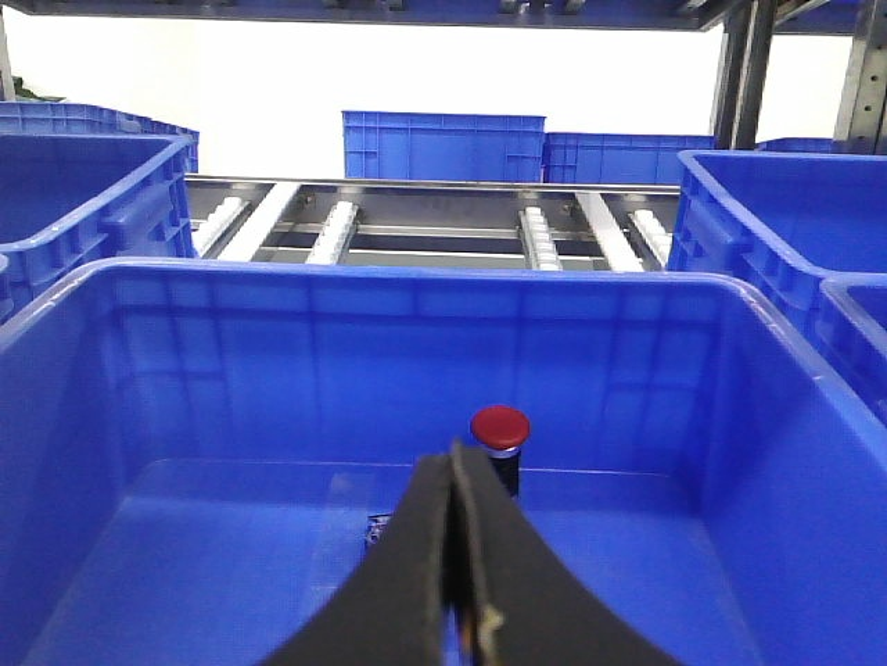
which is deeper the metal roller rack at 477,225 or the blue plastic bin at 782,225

metal roller rack

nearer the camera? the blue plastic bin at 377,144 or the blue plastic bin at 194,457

blue plastic bin at 194,457

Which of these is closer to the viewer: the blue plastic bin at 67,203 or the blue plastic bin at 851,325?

blue plastic bin at 851,325

